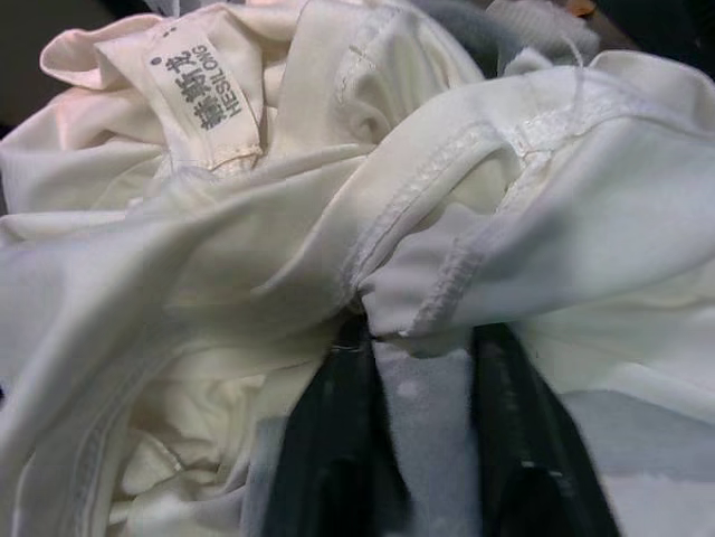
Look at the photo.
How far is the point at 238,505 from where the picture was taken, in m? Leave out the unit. 0.088
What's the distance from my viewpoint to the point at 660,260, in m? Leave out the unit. 0.078
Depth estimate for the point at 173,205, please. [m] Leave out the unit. 0.083
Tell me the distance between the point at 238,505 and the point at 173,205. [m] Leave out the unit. 0.059
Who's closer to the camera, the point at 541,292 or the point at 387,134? point at 541,292
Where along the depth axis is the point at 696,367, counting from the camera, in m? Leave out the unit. 0.096
